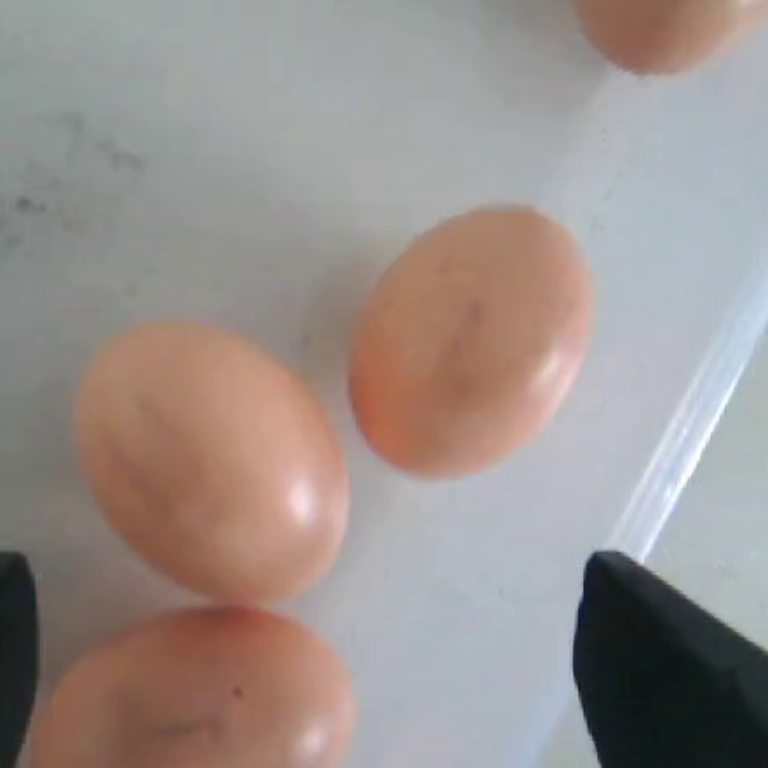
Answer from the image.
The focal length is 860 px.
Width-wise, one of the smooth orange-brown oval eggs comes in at 6 centimetres.
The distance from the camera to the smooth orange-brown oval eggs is 14 centimetres.
